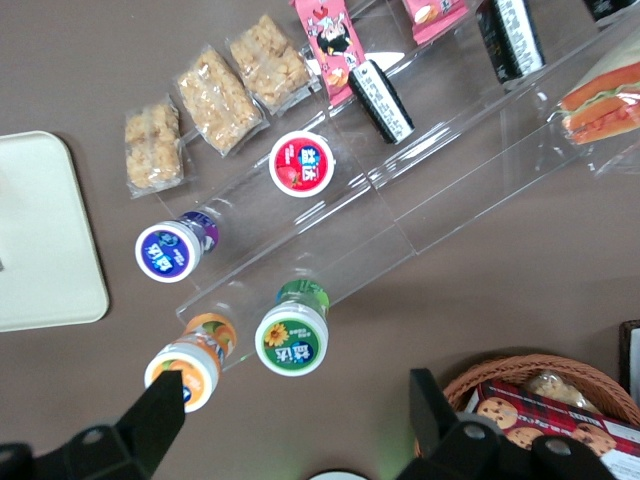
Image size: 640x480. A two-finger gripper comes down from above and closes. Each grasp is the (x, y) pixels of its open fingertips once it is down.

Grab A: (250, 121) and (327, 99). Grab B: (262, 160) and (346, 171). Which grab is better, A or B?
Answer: B

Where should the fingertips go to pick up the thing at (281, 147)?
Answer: [[295, 121], [313, 204]]

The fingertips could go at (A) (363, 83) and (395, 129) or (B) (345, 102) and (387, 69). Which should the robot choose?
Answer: B

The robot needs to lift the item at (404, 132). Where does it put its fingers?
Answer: [[356, 122], [403, 89]]

